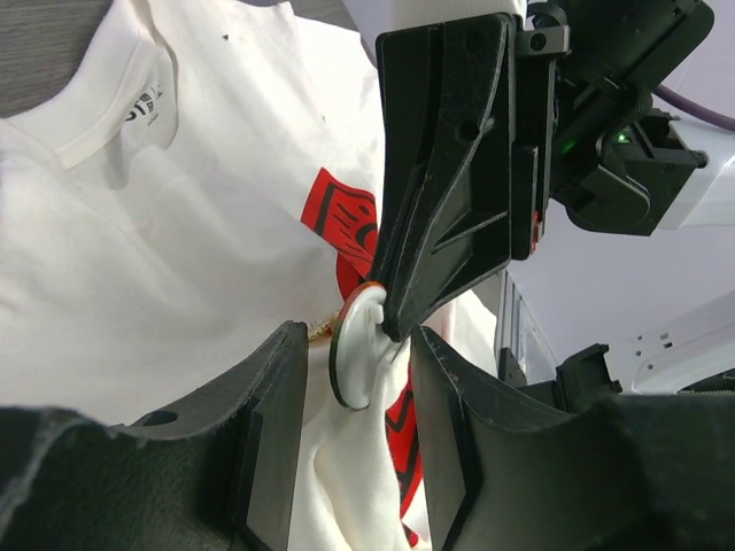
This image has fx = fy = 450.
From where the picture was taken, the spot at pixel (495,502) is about 6.0 centimeters away.
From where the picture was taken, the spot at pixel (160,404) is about 20.5 centimeters away.
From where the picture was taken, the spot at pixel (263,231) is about 30.9 centimeters away.
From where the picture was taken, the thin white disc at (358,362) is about 14.4 centimeters away.
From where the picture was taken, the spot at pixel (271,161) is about 34.7 centimeters away.
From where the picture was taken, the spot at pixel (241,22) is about 37.6 centimeters away.
